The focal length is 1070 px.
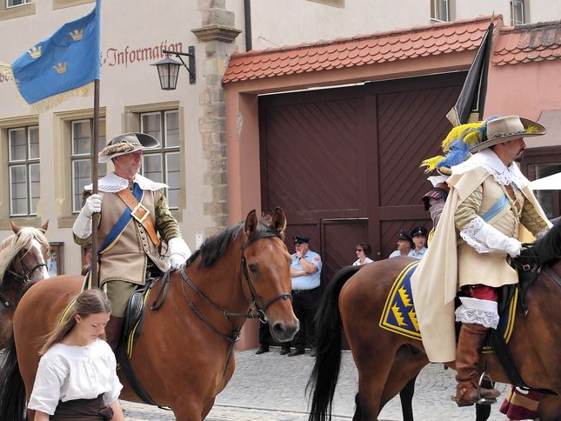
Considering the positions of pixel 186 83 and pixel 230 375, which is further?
pixel 186 83

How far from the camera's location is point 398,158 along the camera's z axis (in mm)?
15814

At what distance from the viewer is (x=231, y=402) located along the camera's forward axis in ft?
39.7

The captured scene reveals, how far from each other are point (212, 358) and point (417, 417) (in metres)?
4.48

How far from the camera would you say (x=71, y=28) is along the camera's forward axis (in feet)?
26.3

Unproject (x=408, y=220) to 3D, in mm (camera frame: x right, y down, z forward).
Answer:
(1882, 148, 15759)

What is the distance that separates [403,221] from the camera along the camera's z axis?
1581 cm

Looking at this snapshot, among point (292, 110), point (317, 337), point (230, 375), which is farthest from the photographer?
point (292, 110)

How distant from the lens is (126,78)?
18.1 meters

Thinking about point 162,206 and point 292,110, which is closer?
point 162,206

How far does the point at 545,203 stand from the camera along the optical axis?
1368 cm

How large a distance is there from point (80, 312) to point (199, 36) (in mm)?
12262

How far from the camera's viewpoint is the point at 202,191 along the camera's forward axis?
17058 millimetres

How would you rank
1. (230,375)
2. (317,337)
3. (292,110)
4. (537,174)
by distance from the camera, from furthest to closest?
(292,110), (537,174), (317,337), (230,375)

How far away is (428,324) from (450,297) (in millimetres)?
292

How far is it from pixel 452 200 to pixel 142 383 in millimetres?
2300

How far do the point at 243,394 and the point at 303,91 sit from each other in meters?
5.77

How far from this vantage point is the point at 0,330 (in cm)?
1120

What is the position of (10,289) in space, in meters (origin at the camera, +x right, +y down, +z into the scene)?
(-2.83, 0.82, 11.37)

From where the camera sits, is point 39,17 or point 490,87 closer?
point 490,87

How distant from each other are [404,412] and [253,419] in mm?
2530

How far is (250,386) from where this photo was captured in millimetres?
13265

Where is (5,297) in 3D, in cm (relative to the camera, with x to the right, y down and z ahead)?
(-286, 91, 1131)
